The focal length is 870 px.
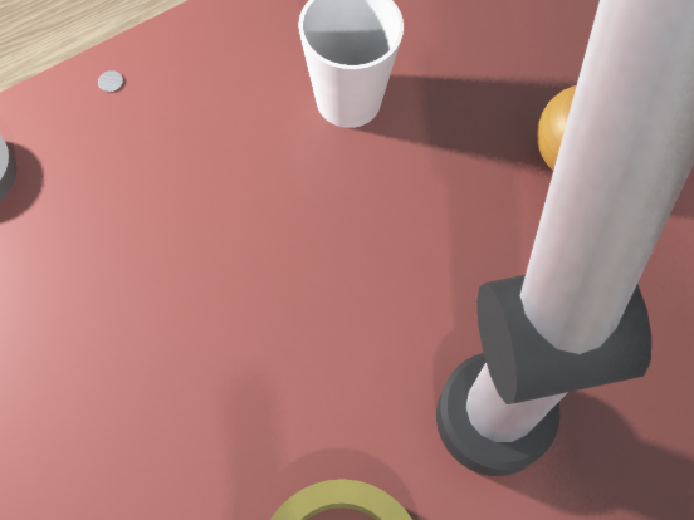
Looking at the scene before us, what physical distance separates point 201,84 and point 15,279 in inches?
8.33

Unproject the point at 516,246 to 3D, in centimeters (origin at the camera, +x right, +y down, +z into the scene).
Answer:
(12.8, -1.0, 65.8)

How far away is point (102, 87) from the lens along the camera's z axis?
705mm

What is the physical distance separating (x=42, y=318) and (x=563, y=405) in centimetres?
37.7

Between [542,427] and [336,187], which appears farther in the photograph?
[336,187]

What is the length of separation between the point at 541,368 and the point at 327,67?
0.300m

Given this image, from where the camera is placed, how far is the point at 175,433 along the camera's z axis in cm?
59.8

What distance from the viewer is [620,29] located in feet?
0.833

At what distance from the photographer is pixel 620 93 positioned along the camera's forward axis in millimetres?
268

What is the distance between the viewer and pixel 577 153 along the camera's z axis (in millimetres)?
302

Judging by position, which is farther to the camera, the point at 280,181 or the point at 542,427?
the point at 280,181

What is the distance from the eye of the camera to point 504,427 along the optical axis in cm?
52.8

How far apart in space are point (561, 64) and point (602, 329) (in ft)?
1.303

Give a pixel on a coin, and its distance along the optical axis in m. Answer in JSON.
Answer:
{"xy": [111, 82], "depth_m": 0.707}

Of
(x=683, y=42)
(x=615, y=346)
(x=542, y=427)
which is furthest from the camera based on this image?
(x=542, y=427)

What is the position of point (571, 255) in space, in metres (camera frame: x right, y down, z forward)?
(0.088, -0.002, 0.340)

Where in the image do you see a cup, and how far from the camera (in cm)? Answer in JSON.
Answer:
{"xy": [350, 39], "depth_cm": 67.8}

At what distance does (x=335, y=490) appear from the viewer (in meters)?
0.562

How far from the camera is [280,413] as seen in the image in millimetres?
605
